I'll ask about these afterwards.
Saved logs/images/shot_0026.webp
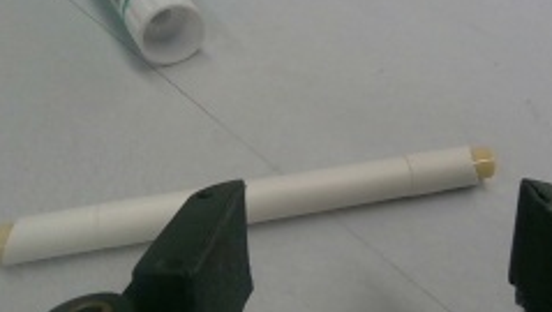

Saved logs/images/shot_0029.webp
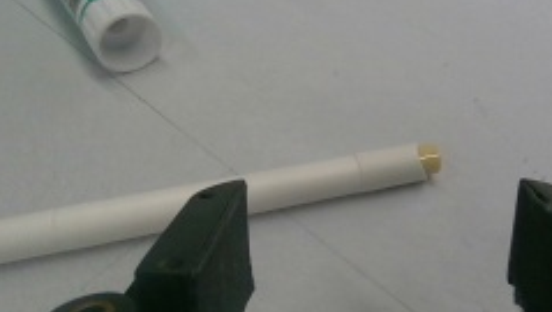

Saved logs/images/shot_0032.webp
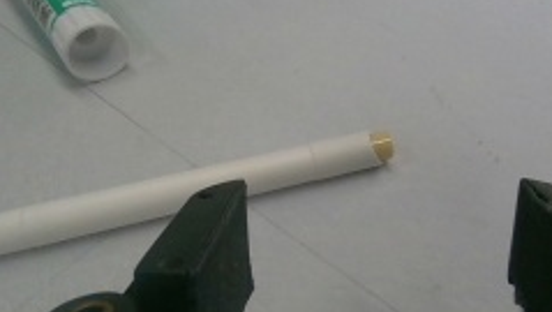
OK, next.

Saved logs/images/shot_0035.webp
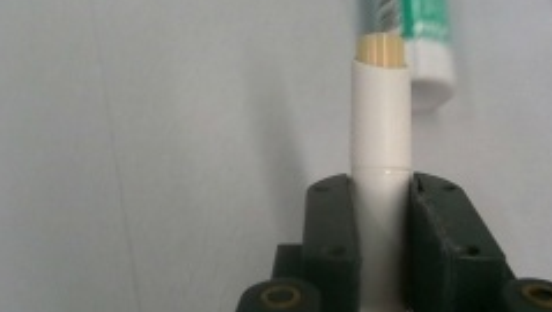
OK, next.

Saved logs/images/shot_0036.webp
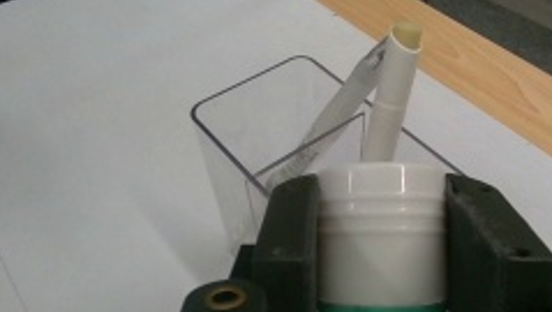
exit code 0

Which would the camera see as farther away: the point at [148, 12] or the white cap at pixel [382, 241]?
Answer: point at [148, 12]
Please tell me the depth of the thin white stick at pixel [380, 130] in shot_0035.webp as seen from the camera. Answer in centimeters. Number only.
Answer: 9.2
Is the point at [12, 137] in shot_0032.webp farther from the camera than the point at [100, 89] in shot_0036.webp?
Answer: no
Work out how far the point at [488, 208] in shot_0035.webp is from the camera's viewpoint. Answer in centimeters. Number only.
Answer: 16.4
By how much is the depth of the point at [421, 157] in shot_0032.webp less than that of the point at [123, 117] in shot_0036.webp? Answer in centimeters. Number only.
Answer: 18.6
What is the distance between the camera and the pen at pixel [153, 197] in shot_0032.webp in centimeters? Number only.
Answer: 16.1
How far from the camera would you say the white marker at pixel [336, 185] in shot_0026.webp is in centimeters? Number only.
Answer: 14.7
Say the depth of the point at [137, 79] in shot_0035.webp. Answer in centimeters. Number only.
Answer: 18.5
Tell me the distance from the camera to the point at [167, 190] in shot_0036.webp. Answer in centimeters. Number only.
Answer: 31.5
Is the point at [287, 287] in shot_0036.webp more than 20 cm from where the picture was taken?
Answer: no
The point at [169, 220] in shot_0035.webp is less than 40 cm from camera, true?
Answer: yes
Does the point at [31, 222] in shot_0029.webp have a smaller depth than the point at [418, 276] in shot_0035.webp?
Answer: no
